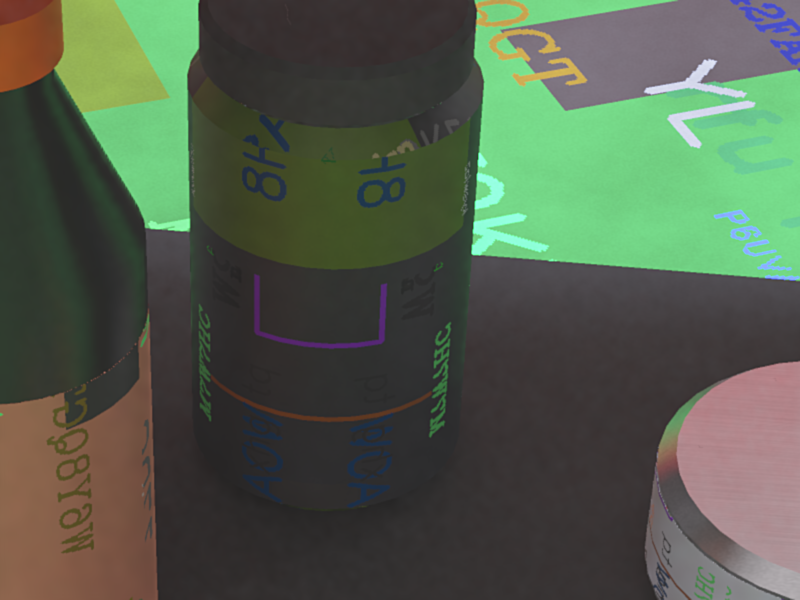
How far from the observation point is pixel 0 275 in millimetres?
418

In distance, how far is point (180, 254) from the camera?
648mm

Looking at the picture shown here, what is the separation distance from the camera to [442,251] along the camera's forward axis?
528 millimetres

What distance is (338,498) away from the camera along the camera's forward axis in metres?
0.557

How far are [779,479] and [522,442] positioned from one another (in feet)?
0.268

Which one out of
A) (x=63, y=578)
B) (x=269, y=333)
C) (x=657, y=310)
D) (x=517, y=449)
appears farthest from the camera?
(x=657, y=310)

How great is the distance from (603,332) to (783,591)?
13.6cm

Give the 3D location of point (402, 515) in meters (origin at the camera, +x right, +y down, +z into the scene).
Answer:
(0.001, 0.052, 0.567)

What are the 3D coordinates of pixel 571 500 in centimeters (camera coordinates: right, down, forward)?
(4.2, 4.9, 57.4)

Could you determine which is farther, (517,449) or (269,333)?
(517,449)

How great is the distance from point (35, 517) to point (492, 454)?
0.543ft

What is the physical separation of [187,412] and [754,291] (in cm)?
16.1

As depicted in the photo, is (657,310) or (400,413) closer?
(400,413)

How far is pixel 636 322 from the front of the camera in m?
0.632

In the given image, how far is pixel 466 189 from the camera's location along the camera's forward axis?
527 millimetres

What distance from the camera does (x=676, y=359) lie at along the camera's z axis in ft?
2.032

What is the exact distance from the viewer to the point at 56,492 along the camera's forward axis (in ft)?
1.466

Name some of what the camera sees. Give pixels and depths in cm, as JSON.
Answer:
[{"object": "jar", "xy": [331, 242], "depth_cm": 51.2}]
